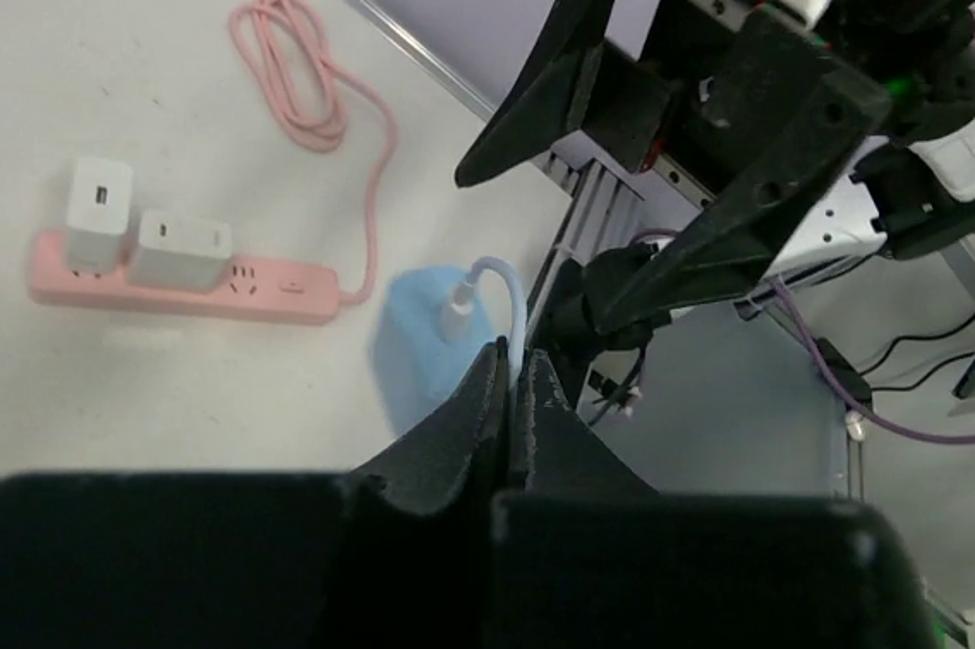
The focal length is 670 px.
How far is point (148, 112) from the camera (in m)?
0.54
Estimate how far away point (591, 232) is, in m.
0.83
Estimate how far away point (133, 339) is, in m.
0.46
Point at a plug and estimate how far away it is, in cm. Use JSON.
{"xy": [96, 217], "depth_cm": 40.4}
